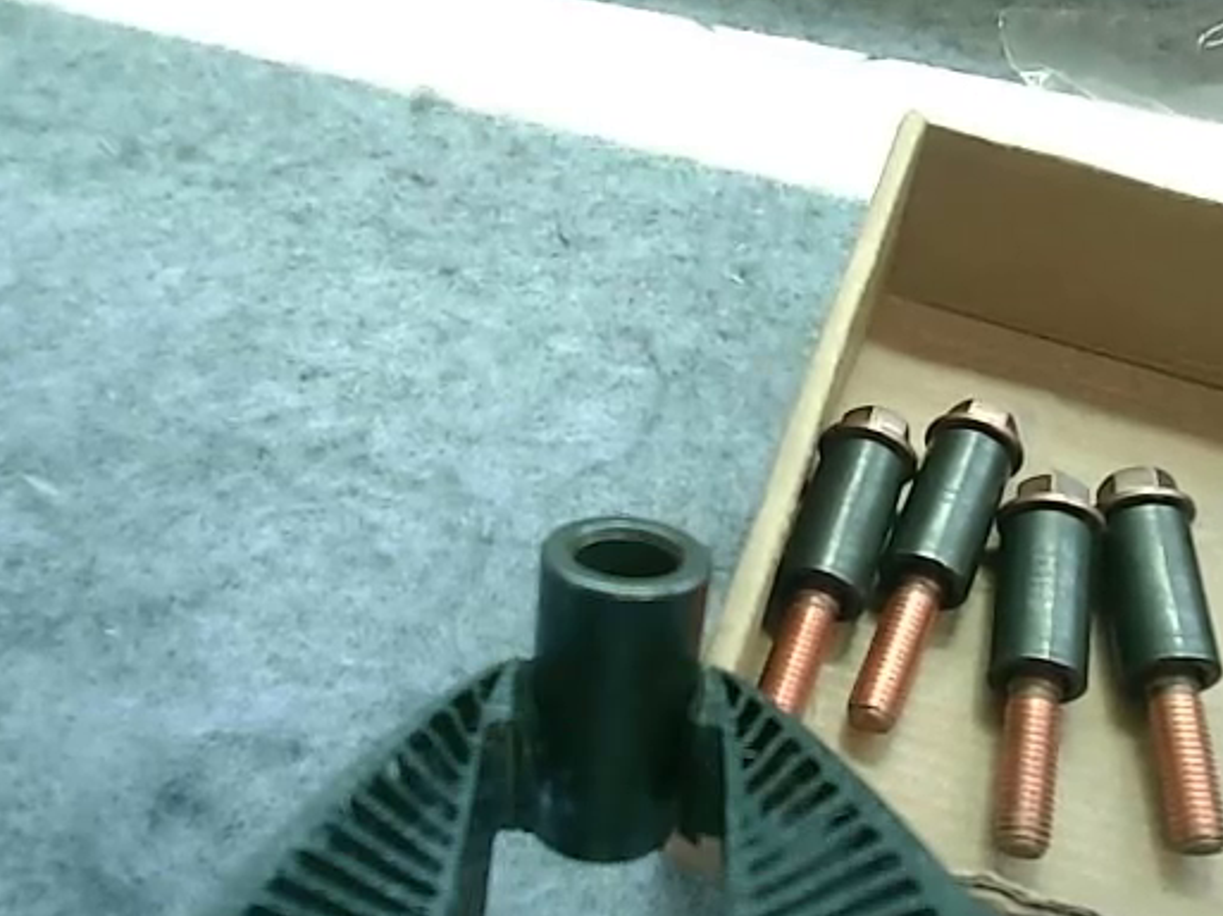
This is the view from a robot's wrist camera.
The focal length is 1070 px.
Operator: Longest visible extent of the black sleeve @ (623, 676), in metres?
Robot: ~0.039 metres
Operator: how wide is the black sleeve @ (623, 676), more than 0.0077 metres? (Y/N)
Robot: Y
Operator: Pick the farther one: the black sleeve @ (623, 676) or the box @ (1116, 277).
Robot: the box
